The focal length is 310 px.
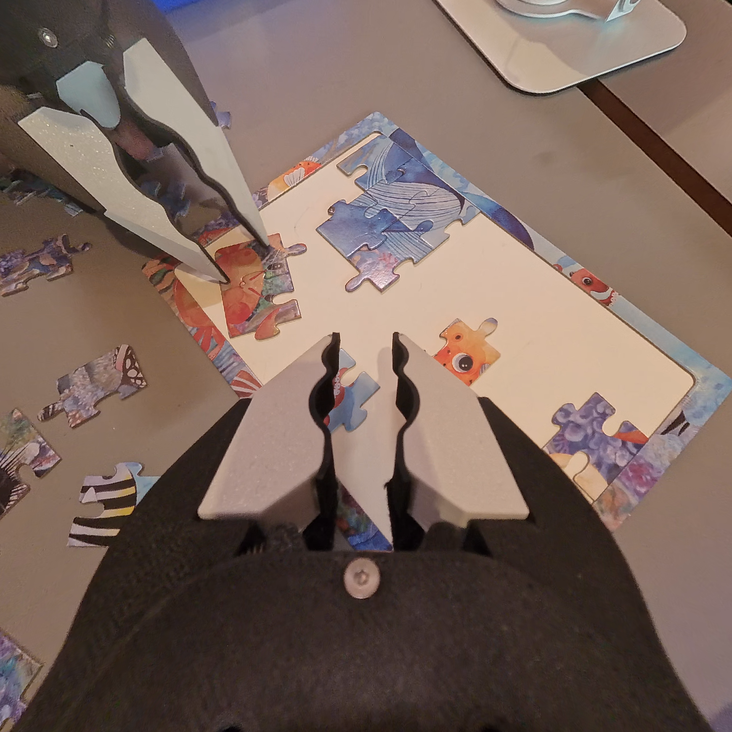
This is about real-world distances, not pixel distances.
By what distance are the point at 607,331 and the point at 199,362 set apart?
0.249 metres

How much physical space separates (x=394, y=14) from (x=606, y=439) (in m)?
0.397

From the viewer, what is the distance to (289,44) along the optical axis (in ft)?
0.905

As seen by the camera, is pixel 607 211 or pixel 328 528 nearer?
pixel 328 528

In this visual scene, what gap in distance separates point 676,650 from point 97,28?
1.244 feet

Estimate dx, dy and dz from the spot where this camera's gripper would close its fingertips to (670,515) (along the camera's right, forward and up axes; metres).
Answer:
(0.153, 0.002, -0.090)

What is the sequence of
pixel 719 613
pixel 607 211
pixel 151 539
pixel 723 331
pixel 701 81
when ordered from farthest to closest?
pixel 701 81 → pixel 607 211 → pixel 723 331 → pixel 719 613 → pixel 151 539

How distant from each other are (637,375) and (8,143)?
13.05 inches

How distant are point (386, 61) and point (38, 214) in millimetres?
302

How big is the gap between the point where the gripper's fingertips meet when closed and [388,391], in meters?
0.042

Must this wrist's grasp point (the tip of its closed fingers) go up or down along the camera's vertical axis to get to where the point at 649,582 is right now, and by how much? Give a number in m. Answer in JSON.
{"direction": "down", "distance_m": 0.118}

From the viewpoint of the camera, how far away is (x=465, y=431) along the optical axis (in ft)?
0.269

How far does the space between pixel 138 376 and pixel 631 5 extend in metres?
0.469

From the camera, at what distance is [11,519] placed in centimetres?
16.5

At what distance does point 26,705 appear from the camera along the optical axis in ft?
0.460

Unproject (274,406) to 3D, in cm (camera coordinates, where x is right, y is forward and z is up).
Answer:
(-2.7, 9.0, -1.2)

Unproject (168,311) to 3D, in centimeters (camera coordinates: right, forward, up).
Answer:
(-12.8, 20.0, 3.5)

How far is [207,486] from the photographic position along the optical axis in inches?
2.65

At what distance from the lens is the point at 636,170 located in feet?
0.724

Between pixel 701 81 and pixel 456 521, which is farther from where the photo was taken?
pixel 701 81

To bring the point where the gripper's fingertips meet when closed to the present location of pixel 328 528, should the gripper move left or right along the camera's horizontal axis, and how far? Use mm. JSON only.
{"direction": "left", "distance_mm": 20}

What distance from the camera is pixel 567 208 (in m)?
0.213

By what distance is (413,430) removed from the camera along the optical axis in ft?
0.269

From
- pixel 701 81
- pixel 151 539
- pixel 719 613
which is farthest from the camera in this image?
pixel 701 81

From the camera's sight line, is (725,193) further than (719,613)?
Yes

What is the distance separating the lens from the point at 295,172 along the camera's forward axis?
0.231 meters

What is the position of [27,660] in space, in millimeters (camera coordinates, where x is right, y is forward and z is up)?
(-160, 145, -139)
